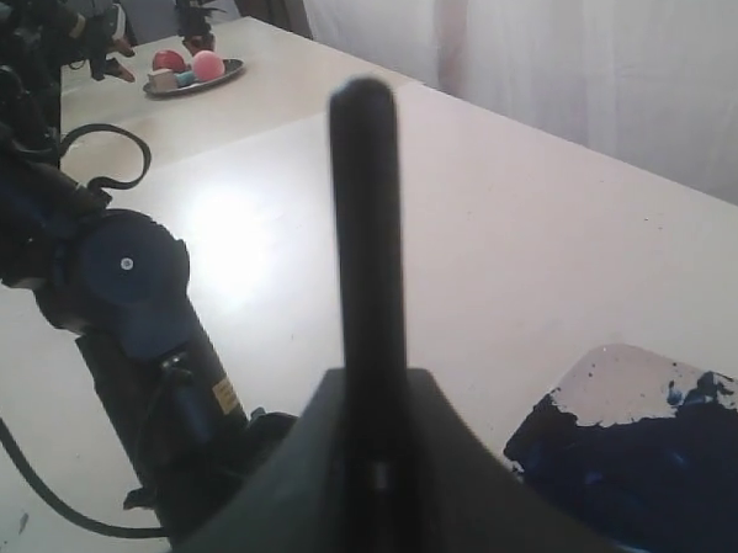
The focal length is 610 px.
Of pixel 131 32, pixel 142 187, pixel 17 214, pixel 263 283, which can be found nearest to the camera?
pixel 17 214

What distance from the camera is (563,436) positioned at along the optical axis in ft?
1.369

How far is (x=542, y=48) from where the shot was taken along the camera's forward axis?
95.5 cm

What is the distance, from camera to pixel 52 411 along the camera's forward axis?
22.05 inches

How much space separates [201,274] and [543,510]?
0.682 m

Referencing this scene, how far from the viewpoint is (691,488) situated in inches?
14.66

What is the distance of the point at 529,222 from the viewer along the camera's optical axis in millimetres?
673

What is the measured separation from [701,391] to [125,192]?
87.6 centimetres

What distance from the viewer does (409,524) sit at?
10.1 cm

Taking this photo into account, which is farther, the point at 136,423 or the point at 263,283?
the point at 263,283

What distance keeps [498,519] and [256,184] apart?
88.4cm

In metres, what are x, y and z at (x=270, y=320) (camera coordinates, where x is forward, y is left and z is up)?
(0.611, 0.099, -0.044)

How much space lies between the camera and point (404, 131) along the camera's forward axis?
3.247 feet

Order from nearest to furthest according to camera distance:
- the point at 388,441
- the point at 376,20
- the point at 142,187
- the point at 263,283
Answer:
the point at 388,441 → the point at 263,283 → the point at 142,187 → the point at 376,20

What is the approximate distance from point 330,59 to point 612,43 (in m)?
0.842

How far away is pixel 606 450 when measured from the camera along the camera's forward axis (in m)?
0.404

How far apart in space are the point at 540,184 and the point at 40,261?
59.8cm

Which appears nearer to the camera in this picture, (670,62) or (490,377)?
(490,377)

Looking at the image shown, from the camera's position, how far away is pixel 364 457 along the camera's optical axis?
101mm

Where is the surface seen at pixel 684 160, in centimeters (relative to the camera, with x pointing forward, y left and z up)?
(77.5, -40.1, 14.8)

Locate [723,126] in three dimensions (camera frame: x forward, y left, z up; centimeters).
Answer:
(70.4, -41.0, 17.4)

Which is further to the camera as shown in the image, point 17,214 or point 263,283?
point 263,283

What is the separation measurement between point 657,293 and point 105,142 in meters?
1.128
